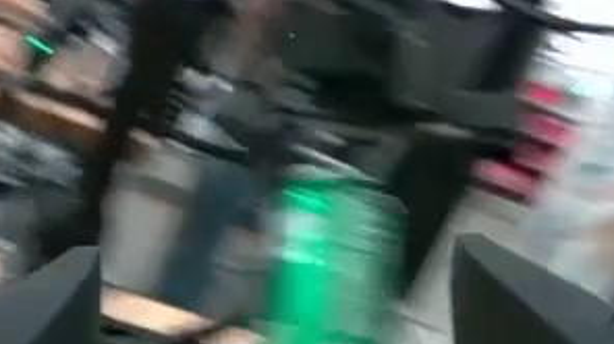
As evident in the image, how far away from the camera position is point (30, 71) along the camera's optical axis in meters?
1.757

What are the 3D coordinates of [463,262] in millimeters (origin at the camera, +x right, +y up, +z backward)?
(23, -13, -106)

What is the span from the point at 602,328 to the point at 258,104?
0.327 metres

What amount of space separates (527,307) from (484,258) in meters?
0.015

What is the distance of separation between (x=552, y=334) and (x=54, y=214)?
0.650 m

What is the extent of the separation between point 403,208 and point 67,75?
1703 millimetres

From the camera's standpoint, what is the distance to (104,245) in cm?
68.9

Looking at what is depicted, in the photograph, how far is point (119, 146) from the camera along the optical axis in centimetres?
65.0

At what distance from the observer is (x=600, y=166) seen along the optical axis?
2665mm

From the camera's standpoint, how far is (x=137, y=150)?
66.1cm

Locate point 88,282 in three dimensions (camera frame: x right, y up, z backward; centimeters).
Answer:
(-3.1, -1.6, -9.1)

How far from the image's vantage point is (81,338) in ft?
0.295

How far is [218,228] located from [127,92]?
4.746 ft

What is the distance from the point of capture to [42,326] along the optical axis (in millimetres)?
72

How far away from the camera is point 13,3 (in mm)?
1974

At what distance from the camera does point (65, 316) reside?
81 mm

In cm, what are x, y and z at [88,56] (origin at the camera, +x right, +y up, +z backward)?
(-66.0, 34.8, -194.9)
